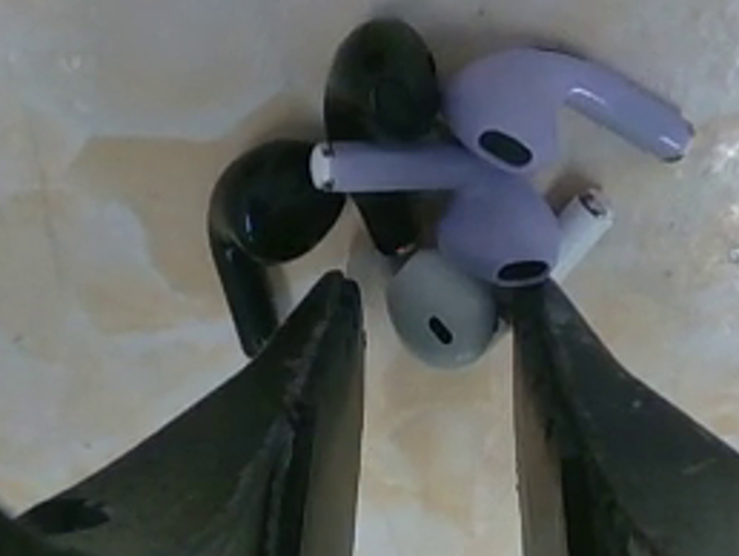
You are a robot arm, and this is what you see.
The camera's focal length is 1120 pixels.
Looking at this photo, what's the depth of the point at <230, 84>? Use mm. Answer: 142 millimetres
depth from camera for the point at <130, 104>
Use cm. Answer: 14.3 centimetres
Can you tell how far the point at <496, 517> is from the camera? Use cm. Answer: 17.7 centimetres
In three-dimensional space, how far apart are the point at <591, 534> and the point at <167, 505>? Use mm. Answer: 29 millimetres
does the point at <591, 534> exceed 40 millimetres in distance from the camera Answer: yes
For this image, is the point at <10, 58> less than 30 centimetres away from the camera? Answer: yes
